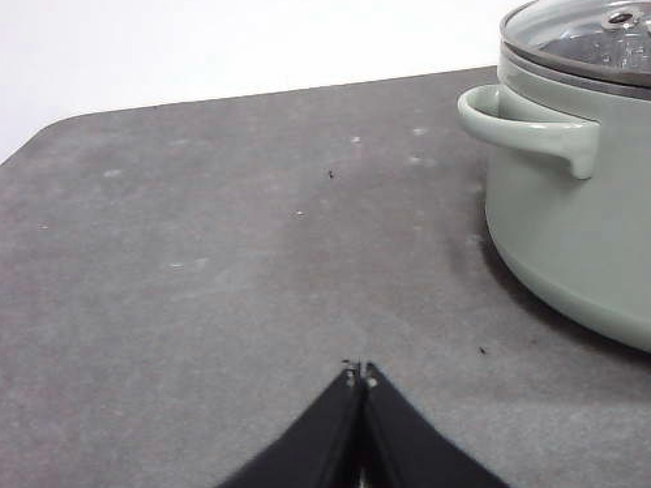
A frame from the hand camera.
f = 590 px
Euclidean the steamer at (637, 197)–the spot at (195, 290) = 10.4 inches
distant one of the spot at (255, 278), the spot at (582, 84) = the spot at (255, 278)
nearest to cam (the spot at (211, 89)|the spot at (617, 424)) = the spot at (617, 424)
